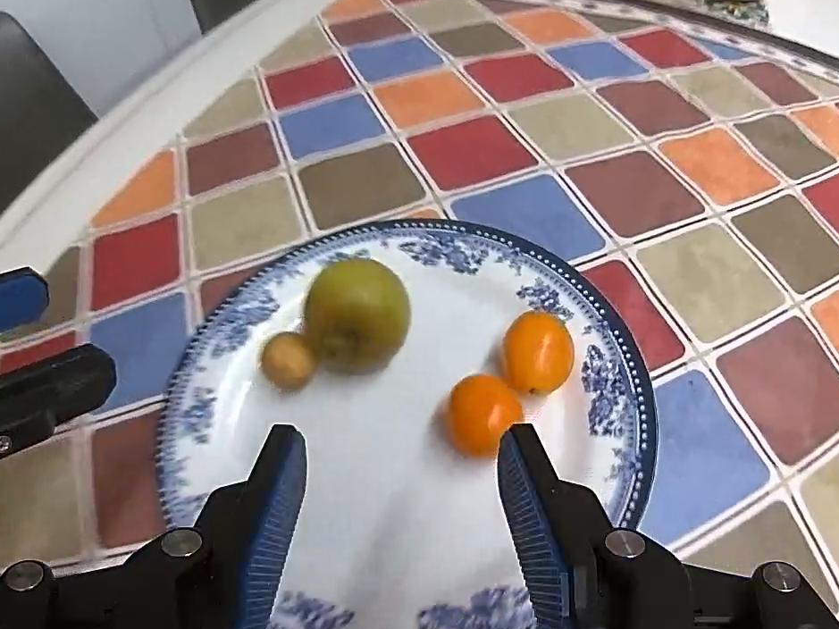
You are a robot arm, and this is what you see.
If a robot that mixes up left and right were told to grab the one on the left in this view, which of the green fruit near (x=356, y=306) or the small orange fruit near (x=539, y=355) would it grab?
The small orange fruit.
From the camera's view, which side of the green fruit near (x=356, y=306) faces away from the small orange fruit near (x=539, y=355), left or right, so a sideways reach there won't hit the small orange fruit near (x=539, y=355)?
Left.
